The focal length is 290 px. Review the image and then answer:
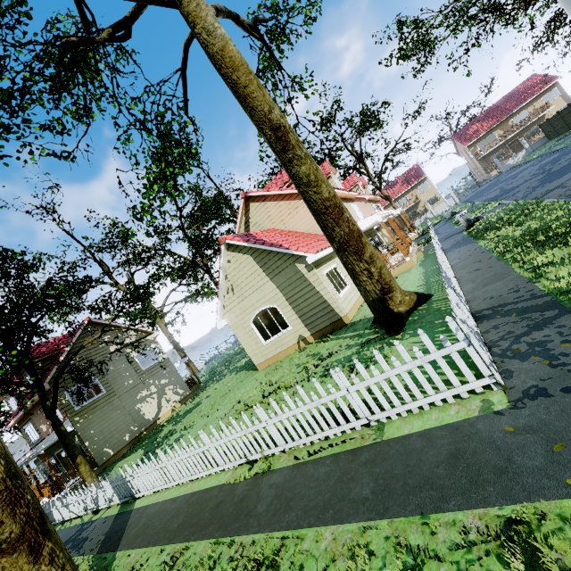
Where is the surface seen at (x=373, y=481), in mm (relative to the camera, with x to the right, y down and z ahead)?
(1143, 2548, 3715)

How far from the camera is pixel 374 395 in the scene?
560cm

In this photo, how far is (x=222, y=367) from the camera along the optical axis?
3148 centimetres

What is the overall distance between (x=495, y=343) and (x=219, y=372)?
26.9 m

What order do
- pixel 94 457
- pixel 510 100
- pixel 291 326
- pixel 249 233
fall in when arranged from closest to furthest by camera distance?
pixel 291 326 < pixel 249 233 < pixel 94 457 < pixel 510 100

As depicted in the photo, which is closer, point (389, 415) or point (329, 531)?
point (329, 531)

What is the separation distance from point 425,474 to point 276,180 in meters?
18.0

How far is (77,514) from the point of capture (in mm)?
11336

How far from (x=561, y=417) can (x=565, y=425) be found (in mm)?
119

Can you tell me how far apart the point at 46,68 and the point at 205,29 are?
800cm

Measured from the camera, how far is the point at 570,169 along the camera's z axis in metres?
14.2

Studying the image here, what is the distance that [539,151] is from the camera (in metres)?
32.1

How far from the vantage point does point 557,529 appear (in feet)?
7.20

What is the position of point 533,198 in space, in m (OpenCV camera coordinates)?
(11.72, -4.12, 13.52)

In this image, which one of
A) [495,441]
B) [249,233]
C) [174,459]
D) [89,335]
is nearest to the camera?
[495,441]

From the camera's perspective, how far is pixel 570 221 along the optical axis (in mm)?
7520

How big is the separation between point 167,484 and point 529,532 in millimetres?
8533

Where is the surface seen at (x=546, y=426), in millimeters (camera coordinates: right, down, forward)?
(2717, 1472, 2973)

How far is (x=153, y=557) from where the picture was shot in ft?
17.5

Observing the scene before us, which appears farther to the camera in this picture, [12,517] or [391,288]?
[391,288]

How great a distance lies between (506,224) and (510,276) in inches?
263

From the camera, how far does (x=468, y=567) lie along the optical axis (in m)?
2.31

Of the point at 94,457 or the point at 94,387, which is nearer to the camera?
the point at 94,457
